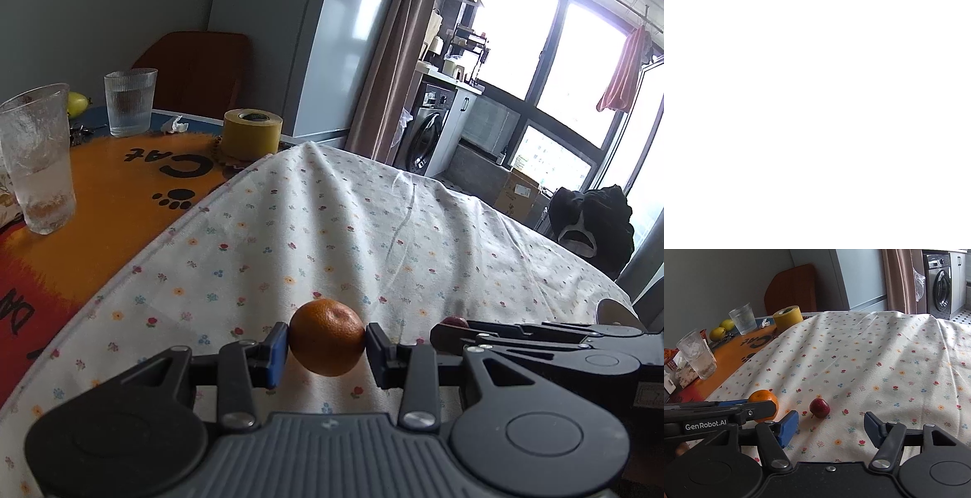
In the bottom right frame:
the small red fruit @ <819, 408> range from camera: 19.9 cm
closer to viewer the spot at <927, 263> vs the spot at <714, 394>: the spot at <714, 394>
which nearer the spot at <784, 337> or the spot at <816, 257>: the spot at <784, 337>
